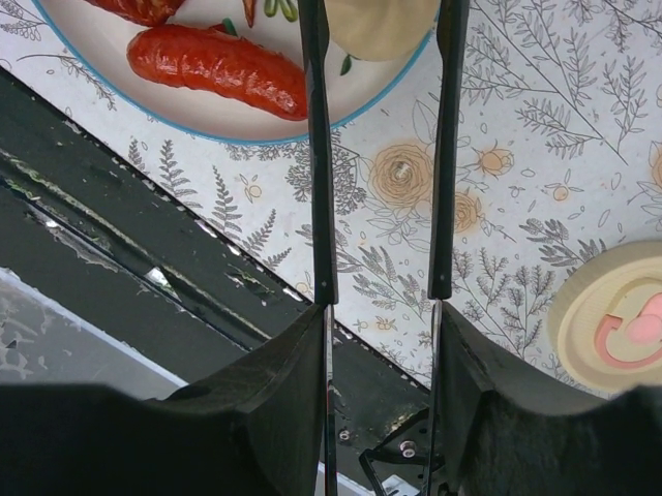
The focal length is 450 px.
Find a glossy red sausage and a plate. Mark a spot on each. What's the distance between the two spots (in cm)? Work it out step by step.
Glossy red sausage: at (192, 57), depth ≈ 20.6 cm
Plate: at (95, 33), depth ≈ 21.6 cm
Gap across the image ≈ 5.5 cm
Depth gap = 21.6 - 20.6 = 1.0 cm
Straight-line distance = sqrt(gap across the image^2 + depth gap^2) = sqrt(5.5^2 + 1.0^2) = 5.6 cm
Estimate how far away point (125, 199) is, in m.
0.276
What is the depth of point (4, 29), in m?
0.232
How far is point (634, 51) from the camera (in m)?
0.238
